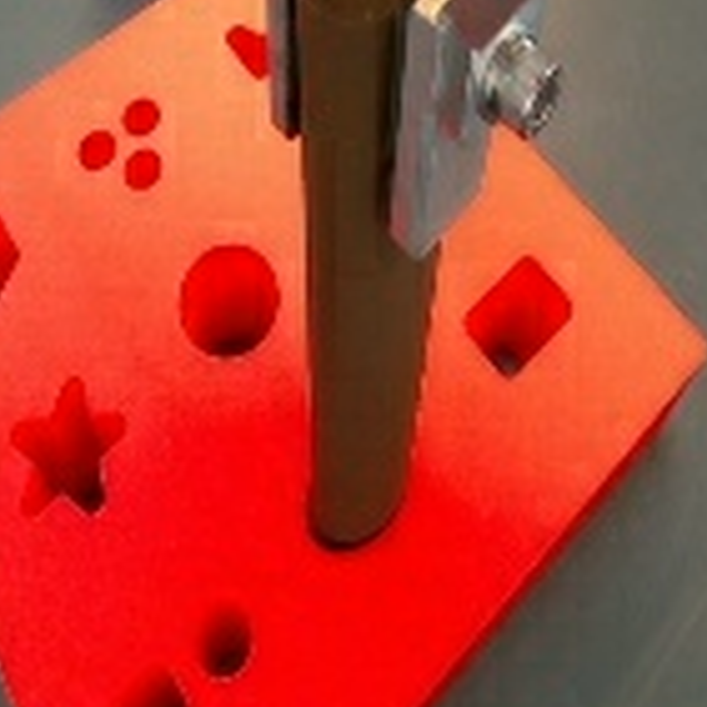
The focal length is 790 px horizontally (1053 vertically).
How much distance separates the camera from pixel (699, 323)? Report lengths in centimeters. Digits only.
33.7

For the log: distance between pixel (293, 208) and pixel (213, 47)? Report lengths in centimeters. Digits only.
7.1

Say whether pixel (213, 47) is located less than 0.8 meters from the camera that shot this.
Yes.

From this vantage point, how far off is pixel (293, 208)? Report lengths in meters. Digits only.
0.290

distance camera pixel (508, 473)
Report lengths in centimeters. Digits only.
25.4

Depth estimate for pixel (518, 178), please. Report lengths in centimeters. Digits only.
29.9

